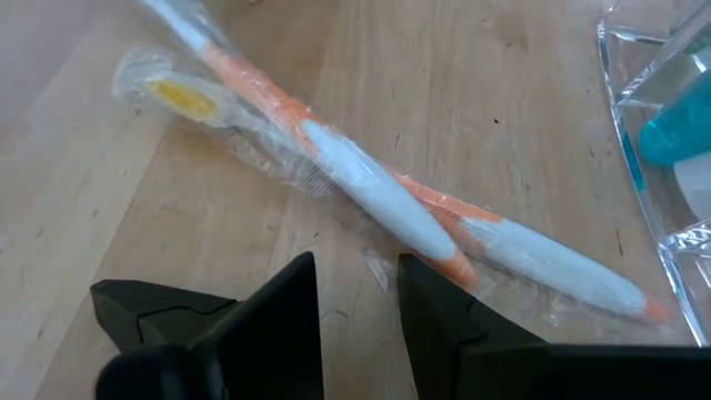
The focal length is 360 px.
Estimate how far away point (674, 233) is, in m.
0.126
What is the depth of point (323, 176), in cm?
10.8
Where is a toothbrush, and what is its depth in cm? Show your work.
Pixel: (363, 179)
Edges: (300, 153), (325, 124)
Apparent span = √((325 - 300)² + (153 - 124)²) = 38 px
Real span ≈ 1.2 cm
Depth = focal length × real span / apparent span = 360 × 1.2 / 38 = 11.4 cm
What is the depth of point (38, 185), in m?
0.100
